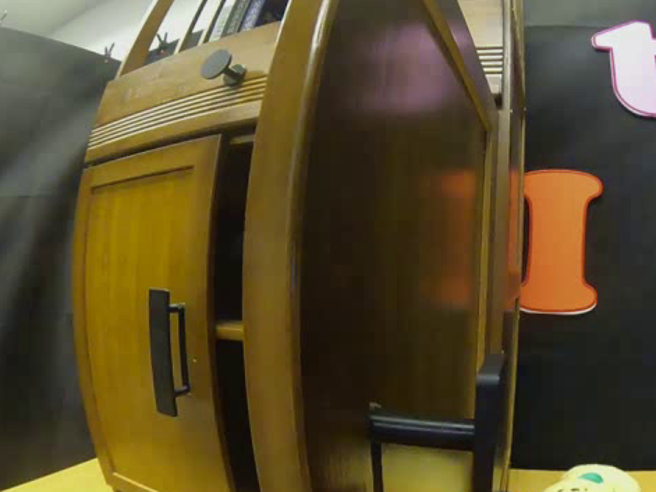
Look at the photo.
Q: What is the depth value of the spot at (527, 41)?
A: About 87.2cm
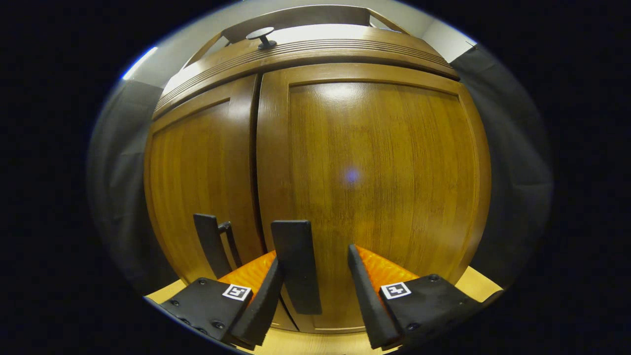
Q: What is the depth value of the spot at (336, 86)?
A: About 13.3cm
